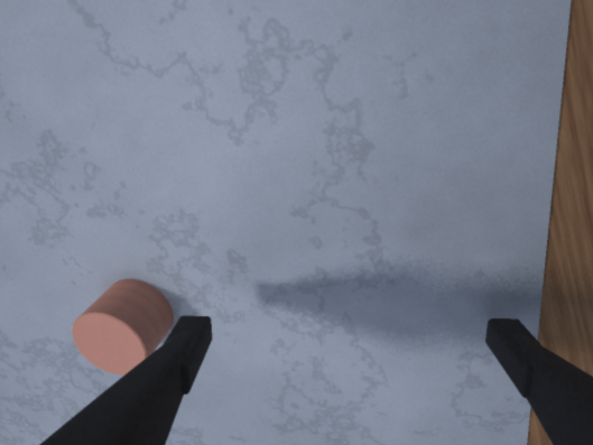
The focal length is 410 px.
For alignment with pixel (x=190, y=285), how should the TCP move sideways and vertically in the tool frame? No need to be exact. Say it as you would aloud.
left: six centimetres, up: zero centimetres

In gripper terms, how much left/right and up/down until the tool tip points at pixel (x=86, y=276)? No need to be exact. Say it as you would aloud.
left: ten centimetres, up: zero centimetres

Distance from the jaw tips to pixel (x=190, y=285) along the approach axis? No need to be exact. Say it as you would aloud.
three centimetres

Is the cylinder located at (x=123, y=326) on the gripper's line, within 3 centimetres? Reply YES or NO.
NO

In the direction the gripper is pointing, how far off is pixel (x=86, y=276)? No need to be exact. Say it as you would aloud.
four centimetres

